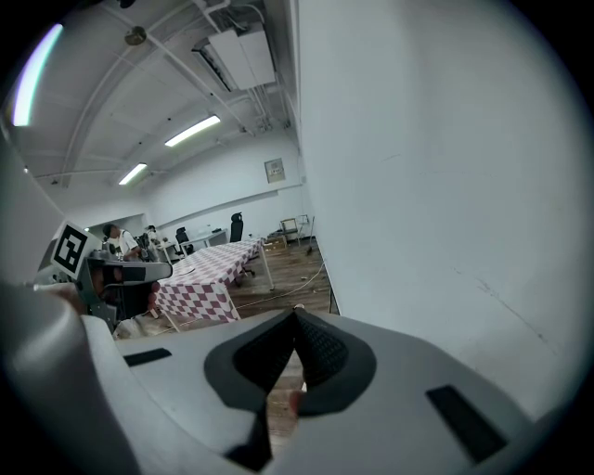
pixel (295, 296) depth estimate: 5 ft.
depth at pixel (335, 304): 5 ft.
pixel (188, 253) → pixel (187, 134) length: 11 ft.
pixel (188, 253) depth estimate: 12 ft.
